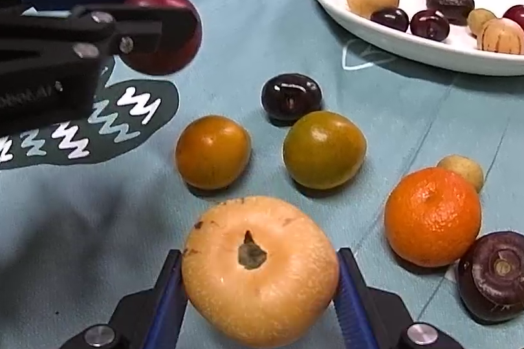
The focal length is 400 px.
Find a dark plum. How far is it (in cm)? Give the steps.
Pixel: (291, 97)
Edge pixels: (264, 109), (316, 83)
Size in pixels = sqrt((316 - 264)^2 + (109 - 83)^2) = 58 px
True size: about 3.4 cm
Depth = focal length * true size / size in pixels = 400 * 3.4 / 58 = 23.4 cm
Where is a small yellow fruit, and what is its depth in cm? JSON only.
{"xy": [470, 170], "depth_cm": 17.7}
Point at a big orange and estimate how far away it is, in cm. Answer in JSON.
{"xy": [431, 220], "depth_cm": 15.2}
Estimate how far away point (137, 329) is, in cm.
7.7
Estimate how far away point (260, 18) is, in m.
0.335
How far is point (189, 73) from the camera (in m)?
0.281
